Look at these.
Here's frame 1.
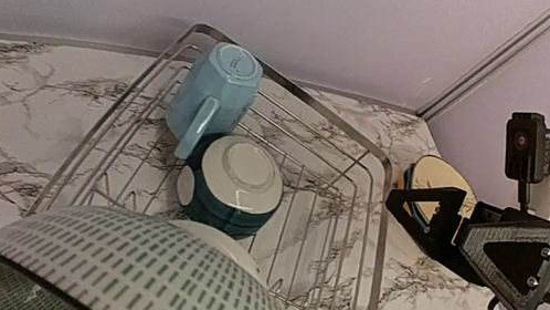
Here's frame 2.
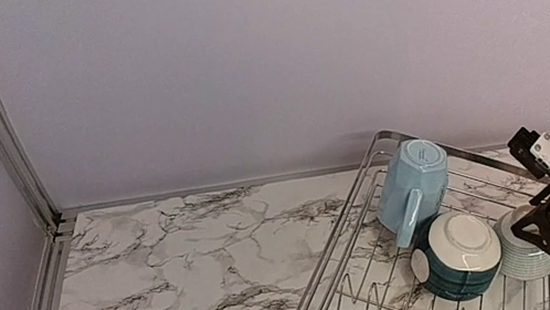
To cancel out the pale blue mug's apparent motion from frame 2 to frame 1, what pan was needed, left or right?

left

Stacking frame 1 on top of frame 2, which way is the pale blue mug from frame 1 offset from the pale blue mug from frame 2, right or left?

left

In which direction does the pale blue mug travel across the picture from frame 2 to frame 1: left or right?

left

